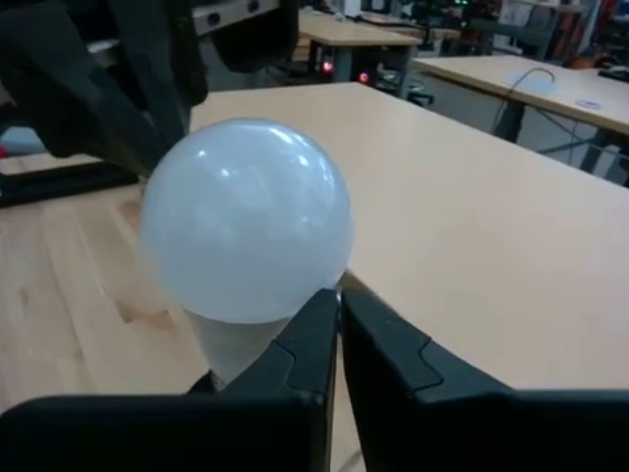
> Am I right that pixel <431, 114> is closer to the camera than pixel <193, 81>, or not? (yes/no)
No.
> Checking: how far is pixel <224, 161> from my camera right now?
10.5 centimeters.
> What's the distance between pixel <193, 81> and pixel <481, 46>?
400.0 centimeters.
